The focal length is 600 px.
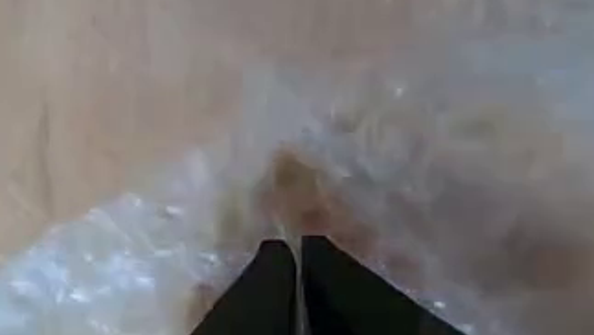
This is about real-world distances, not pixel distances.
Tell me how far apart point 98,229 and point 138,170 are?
0.087 ft

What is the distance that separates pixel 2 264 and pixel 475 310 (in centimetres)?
17.0

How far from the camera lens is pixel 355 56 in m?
0.218

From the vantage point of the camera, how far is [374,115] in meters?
0.215

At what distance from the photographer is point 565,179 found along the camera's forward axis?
0.206 meters

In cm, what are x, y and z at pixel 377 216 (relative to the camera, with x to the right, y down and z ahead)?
(2.7, 1.7, 20.9)

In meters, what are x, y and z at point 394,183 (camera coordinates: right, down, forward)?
(0.033, 0.005, 0.210)

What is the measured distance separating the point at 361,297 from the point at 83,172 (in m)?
0.163

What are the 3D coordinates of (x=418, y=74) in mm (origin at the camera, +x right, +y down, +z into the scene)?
(42, -33, 215)

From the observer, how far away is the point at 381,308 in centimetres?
8.0

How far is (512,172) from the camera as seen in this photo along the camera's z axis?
0.208m

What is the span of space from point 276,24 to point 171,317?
0.113 m

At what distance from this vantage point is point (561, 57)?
21.2 cm

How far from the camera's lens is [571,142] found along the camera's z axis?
0.682 ft

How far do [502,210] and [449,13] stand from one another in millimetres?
71

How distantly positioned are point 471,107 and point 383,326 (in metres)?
0.151

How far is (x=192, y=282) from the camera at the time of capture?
0.211 m

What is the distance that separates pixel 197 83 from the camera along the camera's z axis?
22.2cm
